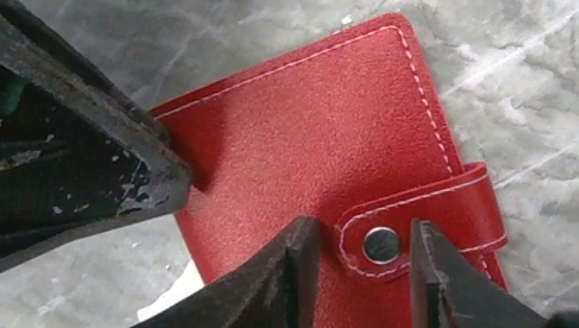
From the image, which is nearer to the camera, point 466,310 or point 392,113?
point 466,310

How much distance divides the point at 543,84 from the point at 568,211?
3.5cm

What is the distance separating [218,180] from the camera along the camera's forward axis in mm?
161

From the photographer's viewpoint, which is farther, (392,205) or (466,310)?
(392,205)

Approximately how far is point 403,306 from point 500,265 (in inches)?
1.15

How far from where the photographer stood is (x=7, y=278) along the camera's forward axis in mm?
204

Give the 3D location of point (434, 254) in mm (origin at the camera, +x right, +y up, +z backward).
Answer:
(28, -18, -115)

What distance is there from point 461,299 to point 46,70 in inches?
3.16

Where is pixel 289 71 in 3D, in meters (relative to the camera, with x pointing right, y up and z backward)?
(0.001, 0.023, -0.152)

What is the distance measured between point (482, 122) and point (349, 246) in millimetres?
47

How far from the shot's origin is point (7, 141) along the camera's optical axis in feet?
0.39

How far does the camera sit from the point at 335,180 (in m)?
0.15

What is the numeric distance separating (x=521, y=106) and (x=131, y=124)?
93 mm

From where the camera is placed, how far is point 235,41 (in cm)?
16.5

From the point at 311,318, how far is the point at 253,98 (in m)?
0.06

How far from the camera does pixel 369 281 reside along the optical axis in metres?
0.15

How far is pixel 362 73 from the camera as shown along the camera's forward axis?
0.15 meters

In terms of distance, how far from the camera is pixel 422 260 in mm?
114

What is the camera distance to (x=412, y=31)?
14.5 cm

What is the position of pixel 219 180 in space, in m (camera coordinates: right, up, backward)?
(-0.017, -0.004, -0.161)

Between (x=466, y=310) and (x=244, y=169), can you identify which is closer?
(x=466, y=310)
